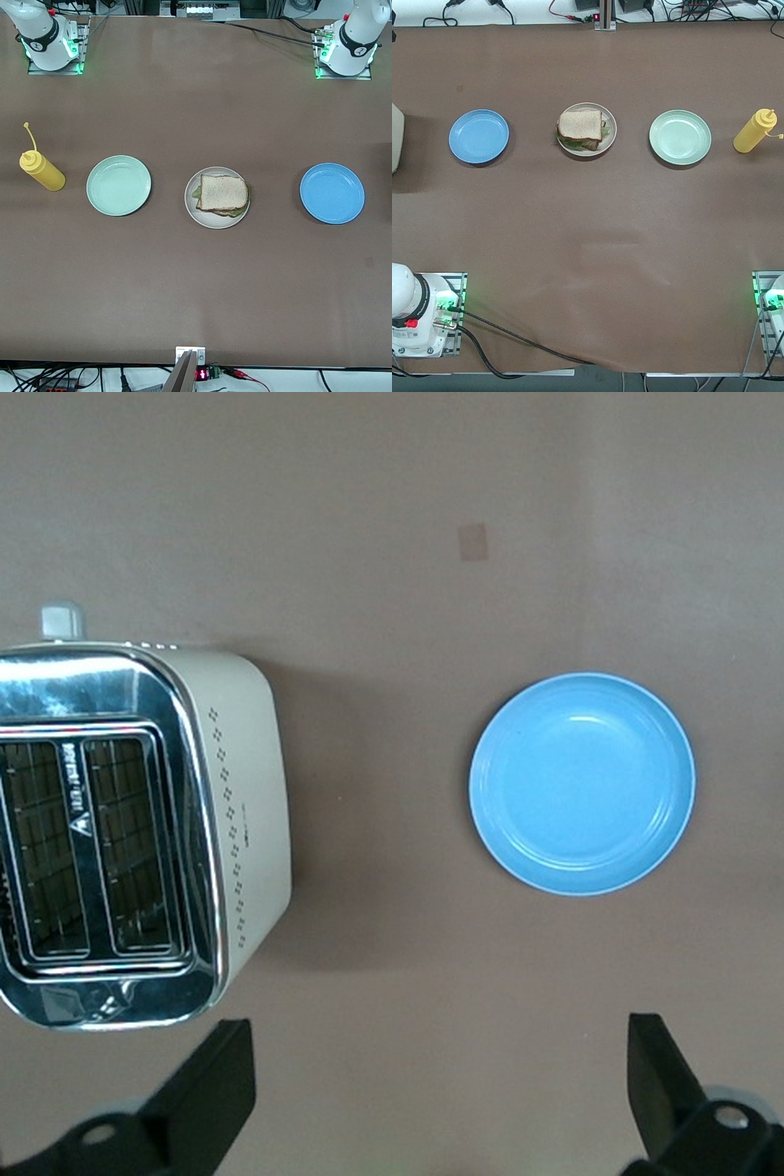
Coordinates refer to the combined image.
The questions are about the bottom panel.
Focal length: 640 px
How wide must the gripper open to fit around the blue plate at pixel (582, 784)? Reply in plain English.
The true width of the blue plate at pixel (582, 784) is 8 in.
